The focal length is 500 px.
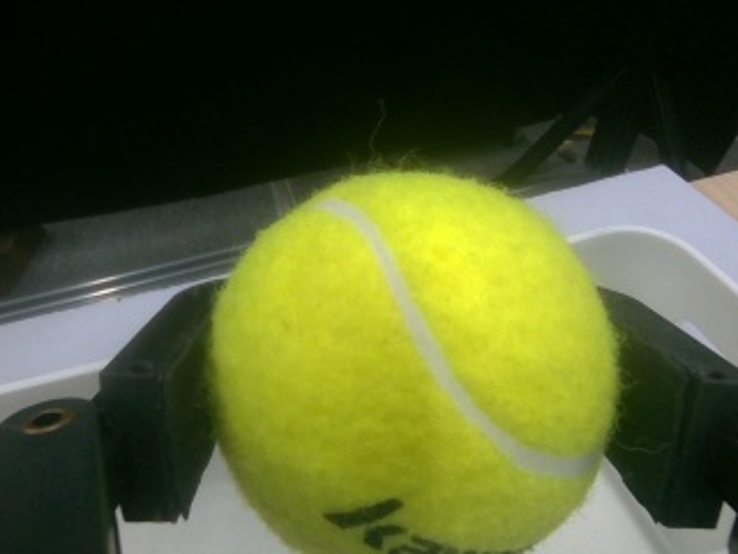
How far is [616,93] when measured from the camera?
1.270m

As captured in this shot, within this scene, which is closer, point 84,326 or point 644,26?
point 84,326

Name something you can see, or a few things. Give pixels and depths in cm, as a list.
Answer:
- white tray (674, 259): 16.9 cm
- yellow tennis ball (418, 356): 6.0 cm

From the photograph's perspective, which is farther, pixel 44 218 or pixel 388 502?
pixel 44 218

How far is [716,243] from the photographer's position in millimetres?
309

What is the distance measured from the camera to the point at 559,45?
113.1 centimetres

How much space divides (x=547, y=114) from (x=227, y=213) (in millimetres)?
874

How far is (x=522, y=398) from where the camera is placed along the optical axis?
62 mm

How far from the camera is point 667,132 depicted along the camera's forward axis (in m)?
1.230

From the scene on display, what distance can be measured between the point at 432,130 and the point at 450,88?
0.117 meters

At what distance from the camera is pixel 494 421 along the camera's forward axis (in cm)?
6.1

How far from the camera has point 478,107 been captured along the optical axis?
1218mm

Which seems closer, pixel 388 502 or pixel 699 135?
pixel 388 502

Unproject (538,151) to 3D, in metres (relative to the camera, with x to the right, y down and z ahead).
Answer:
(0.453, -0.337, 1.357)

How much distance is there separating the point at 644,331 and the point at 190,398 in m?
0.071

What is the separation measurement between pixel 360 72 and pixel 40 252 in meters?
0.905

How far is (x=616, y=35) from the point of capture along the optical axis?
1.149 meters

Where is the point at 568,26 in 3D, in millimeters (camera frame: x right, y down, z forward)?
(432, -543, 1095)
